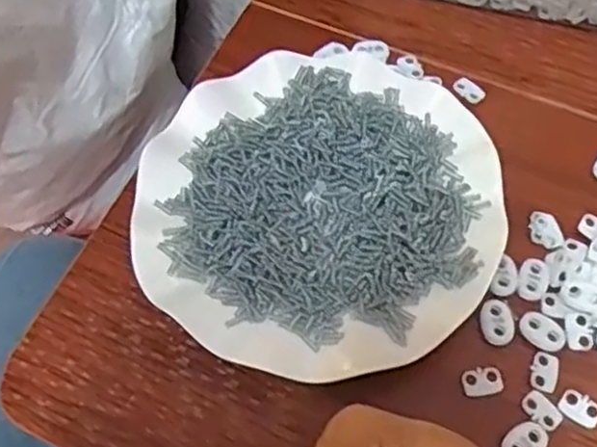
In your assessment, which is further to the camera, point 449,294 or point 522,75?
point 522,75

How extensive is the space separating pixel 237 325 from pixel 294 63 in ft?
0.513

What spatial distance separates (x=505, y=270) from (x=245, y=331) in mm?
136

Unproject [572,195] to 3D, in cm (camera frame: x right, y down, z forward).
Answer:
(14.8, -1.5, 37.9)

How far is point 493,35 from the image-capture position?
44.2 centimetres

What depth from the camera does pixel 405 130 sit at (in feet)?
1.246

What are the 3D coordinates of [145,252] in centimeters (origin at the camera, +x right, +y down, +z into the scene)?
(-7.5, 1.4, 34.2)

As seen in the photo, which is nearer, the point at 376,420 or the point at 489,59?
the point at 376,420

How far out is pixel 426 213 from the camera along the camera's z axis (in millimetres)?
356

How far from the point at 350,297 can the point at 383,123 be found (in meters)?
0.101

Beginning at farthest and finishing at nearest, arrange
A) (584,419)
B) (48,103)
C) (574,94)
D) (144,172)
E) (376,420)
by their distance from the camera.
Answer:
(48,103), (574,94), (144,172), (584,419), (376,420)

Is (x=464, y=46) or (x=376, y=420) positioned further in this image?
(x=464, y=46)

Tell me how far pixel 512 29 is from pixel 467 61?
0.041 meters

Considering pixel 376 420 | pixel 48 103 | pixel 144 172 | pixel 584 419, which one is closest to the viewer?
pixel 376 420

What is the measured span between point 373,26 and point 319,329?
208 millimetres

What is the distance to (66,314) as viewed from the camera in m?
0.357

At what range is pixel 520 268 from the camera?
1.168ft

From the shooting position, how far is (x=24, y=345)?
35.1cm

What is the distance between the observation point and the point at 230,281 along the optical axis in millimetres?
344

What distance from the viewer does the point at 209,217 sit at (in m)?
0.359

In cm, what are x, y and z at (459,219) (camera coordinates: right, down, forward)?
(8.2, -0.2, 35.4)

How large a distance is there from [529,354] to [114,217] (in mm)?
227

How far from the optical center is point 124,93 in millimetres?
754
